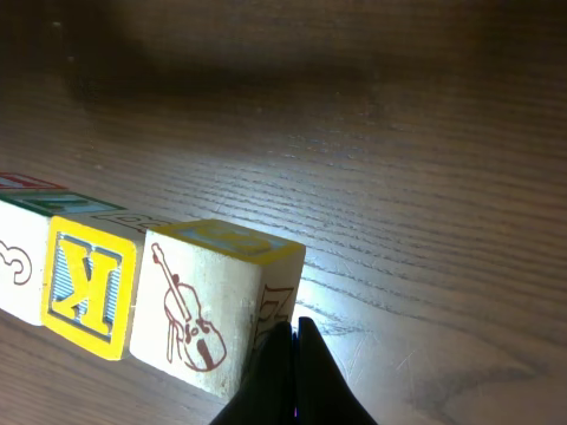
What distance separates the spot at x=235, y=372 from the spot at x=128, y=229 (inches)? A rough figure will do. Leave out the unit.
Answer: 2
Nearer to camera: the spot at x=436, y=162, or the spot at x=161, y=354?
Answer: spot at x=161, y=354
What distance separates the spot at x=235, y=372 from the camera (inches)? A rough figure will do. Leave out the unit.
Answer: 3
how far away is the spot at x=128, y=229 from the camera in this shot
Use inches. A rough figure will do. Leave out the unit.
Answer: 4
Check whether the distance from the camera to the spot at x=475, y=91 exceeds 3 inches. Answer yes or no.
Answer: Yes
How far away from the viewer does the spot at x=123, y=51 sit (inches)? A rough figure will do. Leave out the unit.
Answer: 8
How far does the camera sit from the spot at x=483, y=48 (inches)? A rough figure will do. Leave out the unit.
Answer: 6
What's the 3D distance the spot at x=475, y=91 to the spot at x=123, y=51 (inches)? A rough figure will do. Leave out the unit.
Answer: 7
